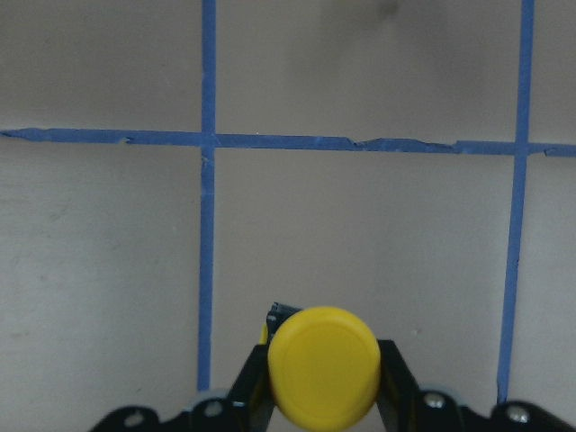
depth from camera for the spot at 67,189
about 0.307 m
What's the distance from my viewpoint to the spot at 297,91?
about 0.310 m
distance camera the spot at 106,252
about 0.313 m
